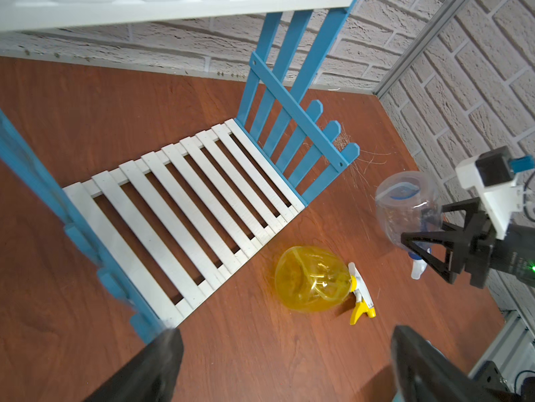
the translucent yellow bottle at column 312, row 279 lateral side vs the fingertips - right
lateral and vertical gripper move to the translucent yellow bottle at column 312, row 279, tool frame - right 32 mm; down 127 mm
